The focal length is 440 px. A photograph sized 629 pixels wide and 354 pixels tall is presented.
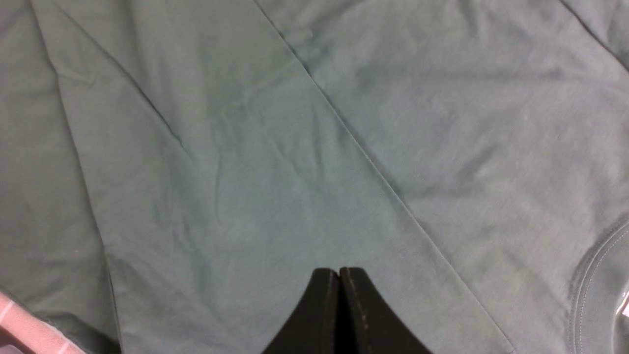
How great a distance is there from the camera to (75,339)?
300 mm

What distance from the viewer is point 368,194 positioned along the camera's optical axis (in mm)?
305

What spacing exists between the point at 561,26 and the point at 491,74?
59 millimetres

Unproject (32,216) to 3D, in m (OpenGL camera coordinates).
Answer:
(-0.204, -0.022, -0.312)

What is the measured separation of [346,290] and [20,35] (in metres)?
0.344

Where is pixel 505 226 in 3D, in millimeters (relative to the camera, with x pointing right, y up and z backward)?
(123, -28, -303)

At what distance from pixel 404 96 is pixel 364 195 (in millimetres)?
75

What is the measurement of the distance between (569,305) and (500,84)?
15.6cm

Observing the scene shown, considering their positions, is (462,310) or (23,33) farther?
(23,33)

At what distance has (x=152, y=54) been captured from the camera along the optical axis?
31.9 centimetres

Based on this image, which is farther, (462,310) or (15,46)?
(15,46)

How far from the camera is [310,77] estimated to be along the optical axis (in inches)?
12.36

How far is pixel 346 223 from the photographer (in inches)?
11.93

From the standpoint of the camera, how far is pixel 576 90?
0.308 m

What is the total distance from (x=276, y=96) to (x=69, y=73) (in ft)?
0.493

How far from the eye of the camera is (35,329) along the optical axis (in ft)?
1.008

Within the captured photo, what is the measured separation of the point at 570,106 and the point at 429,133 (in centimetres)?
9.8

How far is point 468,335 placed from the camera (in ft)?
0.971

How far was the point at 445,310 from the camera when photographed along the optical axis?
0.297 metres

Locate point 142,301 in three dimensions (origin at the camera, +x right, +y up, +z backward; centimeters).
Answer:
(-11.7, -7.5, -28.8)
